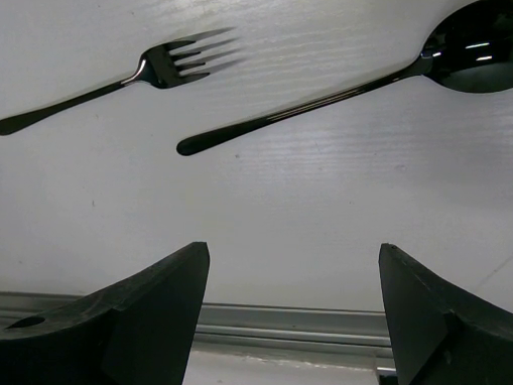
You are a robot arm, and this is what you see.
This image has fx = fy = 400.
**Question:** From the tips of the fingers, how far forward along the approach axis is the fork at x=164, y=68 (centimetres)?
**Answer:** 12.0 centimetres

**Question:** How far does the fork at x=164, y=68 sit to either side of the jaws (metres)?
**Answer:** 0.076 metres left

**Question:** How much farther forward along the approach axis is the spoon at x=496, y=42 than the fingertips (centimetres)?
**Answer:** 6.7 centimetres

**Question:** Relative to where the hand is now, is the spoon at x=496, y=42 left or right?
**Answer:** Right

